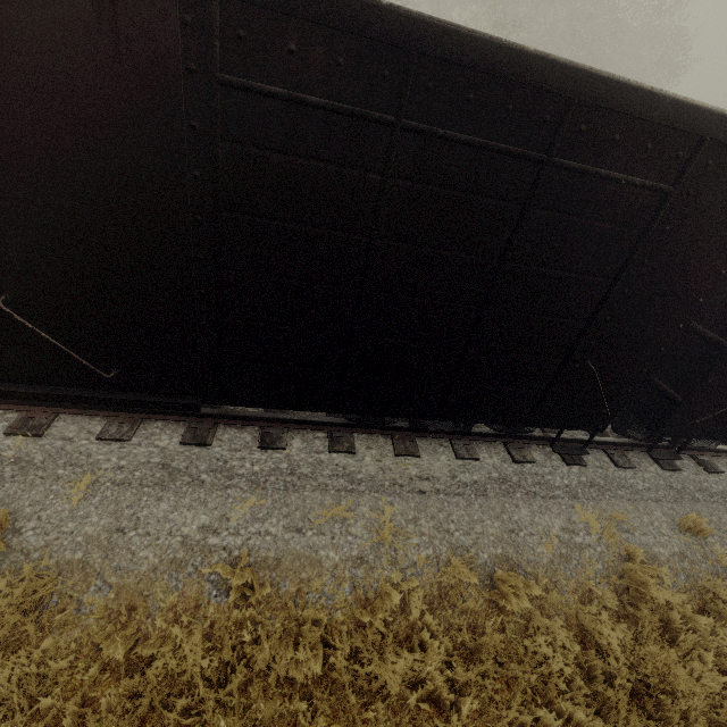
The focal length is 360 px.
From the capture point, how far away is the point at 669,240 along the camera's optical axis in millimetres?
3656

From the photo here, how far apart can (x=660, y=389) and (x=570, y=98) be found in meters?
4.63

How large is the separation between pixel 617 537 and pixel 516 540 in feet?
5.30

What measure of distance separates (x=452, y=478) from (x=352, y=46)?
5226mm

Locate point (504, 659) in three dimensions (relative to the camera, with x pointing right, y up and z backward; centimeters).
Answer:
(155, -324, -398)

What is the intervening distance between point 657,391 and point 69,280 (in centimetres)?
757

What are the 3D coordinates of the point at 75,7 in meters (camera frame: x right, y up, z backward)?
(-1.78, 2.20, -2.24)

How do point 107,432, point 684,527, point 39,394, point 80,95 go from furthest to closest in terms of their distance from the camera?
point 684,527 → point 107,432 → point 39,394 → point 80,95

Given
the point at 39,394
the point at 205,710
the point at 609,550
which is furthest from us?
the point at 609,550

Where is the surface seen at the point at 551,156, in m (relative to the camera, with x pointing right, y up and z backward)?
(1.57, 1.73, -3.04)

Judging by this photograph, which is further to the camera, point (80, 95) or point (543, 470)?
point (543, 470)

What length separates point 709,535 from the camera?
586cm

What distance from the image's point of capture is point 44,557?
3.80 metres

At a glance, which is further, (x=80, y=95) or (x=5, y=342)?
(x=5, y=342)

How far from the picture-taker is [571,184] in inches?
127

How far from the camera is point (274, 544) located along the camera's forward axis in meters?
4.35

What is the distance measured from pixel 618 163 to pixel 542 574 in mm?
4903

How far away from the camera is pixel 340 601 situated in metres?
4.23

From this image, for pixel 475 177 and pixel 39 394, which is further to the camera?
pixel 39 394

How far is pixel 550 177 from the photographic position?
3176 millimetres

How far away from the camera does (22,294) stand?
3.22 meters

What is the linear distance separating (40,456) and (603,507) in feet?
26.6

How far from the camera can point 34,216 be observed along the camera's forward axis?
9.43 ft
